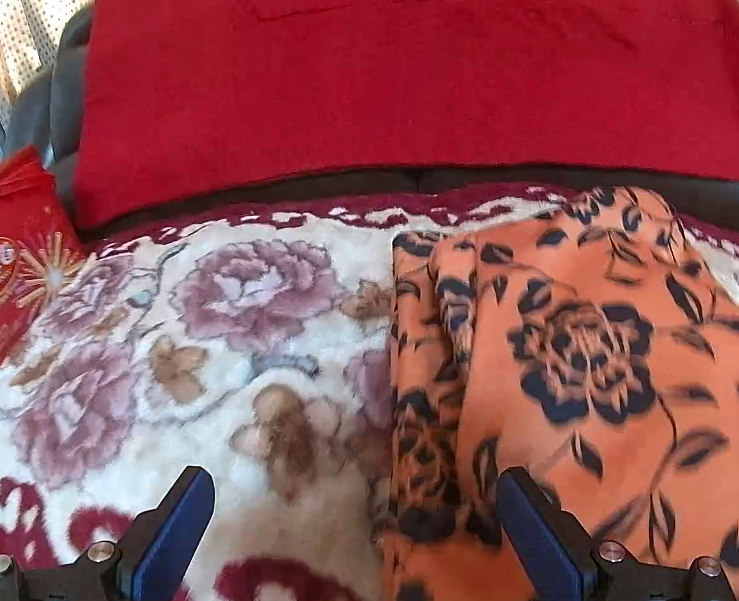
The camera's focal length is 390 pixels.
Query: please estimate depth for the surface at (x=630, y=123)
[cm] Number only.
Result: 36.6
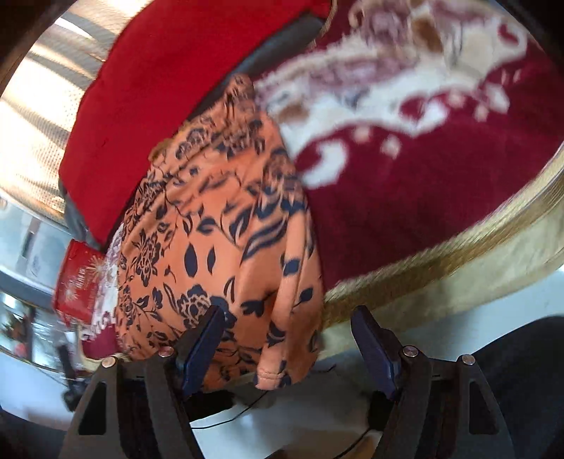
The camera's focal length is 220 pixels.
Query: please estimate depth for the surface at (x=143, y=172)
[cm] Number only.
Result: 53.1
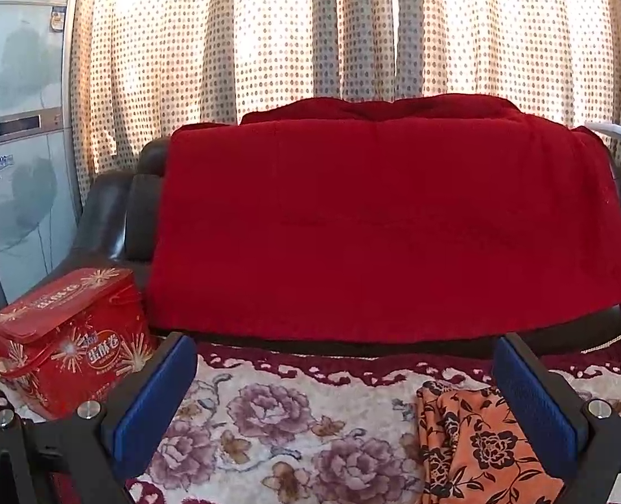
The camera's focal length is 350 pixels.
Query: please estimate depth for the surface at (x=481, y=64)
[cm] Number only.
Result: 78.1
